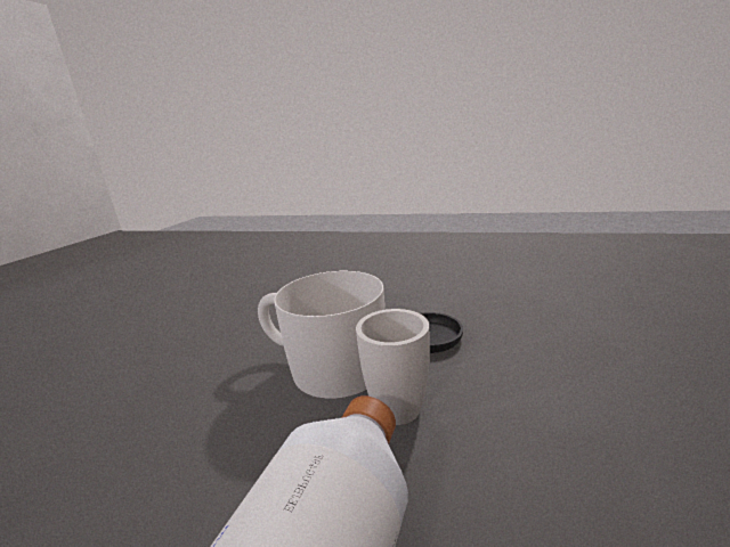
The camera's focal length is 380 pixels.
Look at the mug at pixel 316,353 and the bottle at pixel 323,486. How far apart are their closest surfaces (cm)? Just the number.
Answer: 5
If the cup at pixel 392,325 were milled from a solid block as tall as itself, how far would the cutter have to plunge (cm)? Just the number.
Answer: 6
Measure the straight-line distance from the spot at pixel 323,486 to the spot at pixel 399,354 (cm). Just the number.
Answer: 10
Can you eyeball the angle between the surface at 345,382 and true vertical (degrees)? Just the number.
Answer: 5
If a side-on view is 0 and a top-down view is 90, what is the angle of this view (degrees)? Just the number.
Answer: 21
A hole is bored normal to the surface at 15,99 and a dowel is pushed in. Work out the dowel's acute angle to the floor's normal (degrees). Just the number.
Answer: 90
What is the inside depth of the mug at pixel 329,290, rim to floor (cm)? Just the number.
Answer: 7
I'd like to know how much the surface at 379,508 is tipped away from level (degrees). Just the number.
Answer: 58
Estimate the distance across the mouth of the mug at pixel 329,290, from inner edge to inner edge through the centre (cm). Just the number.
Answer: 9
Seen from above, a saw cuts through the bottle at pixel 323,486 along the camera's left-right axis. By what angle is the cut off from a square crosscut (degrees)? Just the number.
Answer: 23
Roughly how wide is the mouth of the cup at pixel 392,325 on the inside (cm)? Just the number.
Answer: 4
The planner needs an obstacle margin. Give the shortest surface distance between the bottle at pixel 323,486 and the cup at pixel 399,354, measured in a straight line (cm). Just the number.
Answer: 2
